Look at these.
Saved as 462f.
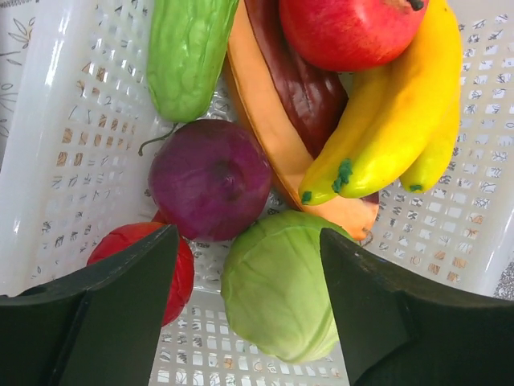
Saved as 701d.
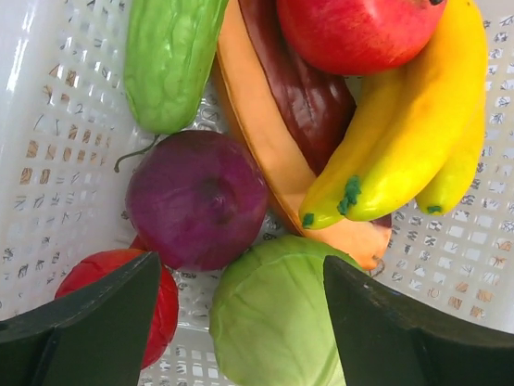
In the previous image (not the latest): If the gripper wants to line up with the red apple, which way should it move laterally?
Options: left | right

right

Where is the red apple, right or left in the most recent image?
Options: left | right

right

